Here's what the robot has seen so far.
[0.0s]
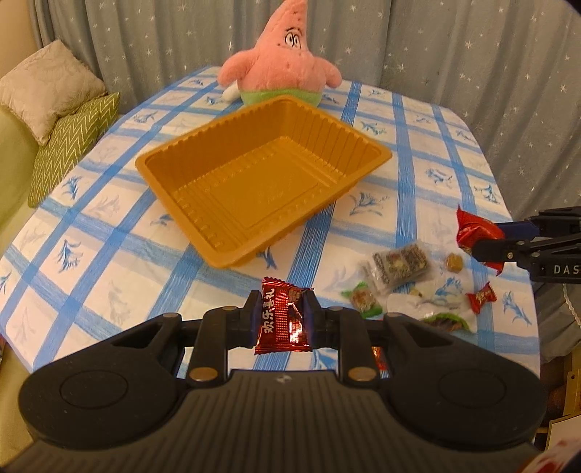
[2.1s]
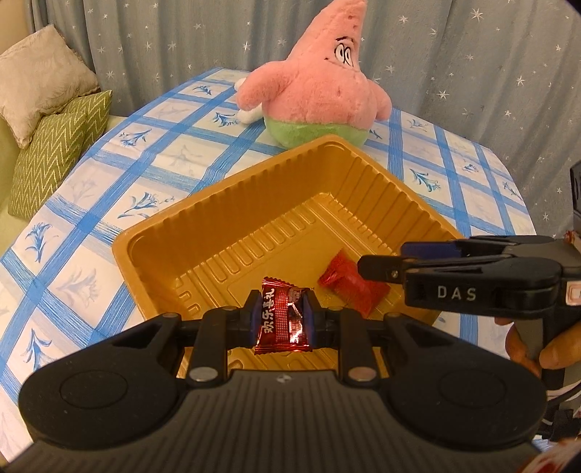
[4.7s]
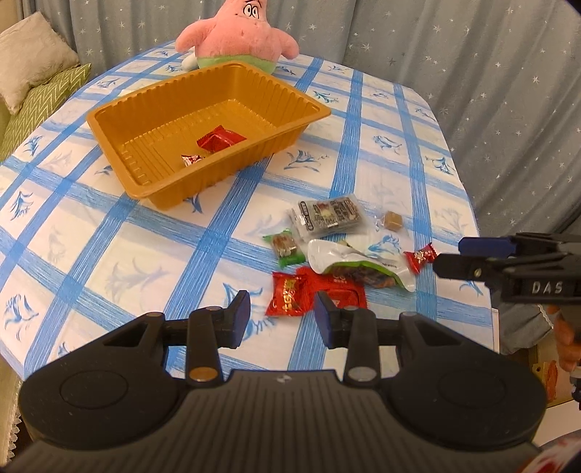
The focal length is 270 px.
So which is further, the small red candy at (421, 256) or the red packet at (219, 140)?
the red packet

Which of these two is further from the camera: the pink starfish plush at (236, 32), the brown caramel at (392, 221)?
the pink starfish plush

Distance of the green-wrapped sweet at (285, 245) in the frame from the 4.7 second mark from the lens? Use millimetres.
259 mm

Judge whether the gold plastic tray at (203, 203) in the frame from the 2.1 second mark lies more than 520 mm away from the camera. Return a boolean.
false

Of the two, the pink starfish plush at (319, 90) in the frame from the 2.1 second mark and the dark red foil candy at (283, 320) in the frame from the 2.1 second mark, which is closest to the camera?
the dark red foil candy

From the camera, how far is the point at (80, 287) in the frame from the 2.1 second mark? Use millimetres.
222 mm

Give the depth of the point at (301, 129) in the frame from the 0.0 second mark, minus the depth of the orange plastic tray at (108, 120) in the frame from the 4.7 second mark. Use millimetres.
119 mm

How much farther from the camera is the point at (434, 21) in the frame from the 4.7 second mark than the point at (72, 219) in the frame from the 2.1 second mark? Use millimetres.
224 mm

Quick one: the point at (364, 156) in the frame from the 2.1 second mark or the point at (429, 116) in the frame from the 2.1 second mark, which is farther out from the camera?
the point at (429, 116) in the frame from the 2.1 second mark

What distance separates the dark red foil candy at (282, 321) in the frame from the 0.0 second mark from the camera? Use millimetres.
136 mm

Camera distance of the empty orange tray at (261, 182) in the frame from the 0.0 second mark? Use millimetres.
375 mm

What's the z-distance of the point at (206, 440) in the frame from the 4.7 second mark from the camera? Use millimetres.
38 mm

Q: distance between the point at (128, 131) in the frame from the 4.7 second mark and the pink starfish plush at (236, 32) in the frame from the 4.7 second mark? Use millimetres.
253 mm

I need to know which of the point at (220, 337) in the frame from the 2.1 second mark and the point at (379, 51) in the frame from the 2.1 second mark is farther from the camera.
the point at (379, 51) in the frame from the 2.1 second mark

